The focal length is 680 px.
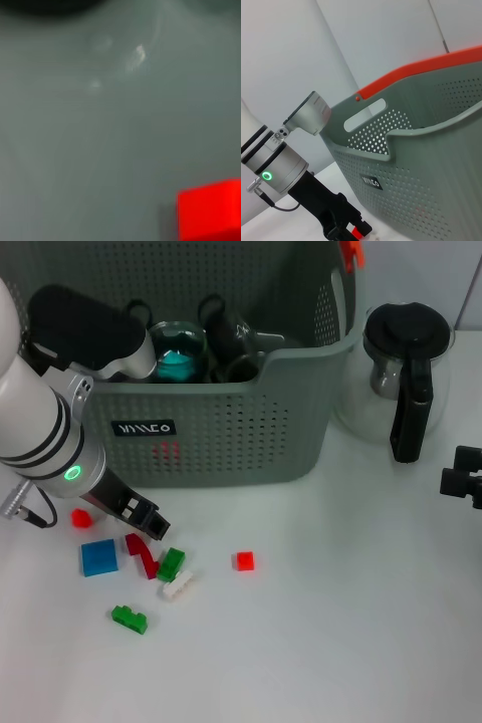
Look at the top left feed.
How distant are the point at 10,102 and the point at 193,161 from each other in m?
0.065

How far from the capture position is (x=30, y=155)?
0.761 ft

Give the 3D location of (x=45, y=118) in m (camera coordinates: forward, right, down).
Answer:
(0.237, -0.025, 0.000)

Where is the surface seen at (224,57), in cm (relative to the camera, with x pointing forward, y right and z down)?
(24.4, 3.7, -2.2)

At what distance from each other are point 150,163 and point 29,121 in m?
0.044

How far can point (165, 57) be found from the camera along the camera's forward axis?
245 mm

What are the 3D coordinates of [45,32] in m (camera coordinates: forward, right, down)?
(0.251, -0.026, -0.031)

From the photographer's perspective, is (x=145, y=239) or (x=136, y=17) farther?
(x=136, y=17)

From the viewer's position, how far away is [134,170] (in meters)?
0.228

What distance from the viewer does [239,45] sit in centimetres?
24.6

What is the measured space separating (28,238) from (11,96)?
51mm

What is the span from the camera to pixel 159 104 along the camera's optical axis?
0.238 meters

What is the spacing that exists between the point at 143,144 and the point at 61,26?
5.4 cm

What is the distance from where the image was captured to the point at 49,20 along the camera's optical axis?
0.252 m

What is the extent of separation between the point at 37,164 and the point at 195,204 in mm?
57

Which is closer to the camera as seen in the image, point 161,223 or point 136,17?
point 161,223

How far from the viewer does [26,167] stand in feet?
0.755

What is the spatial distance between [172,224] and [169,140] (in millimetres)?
30

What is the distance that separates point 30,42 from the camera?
250 mm

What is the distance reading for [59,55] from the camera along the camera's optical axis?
0.810 ft
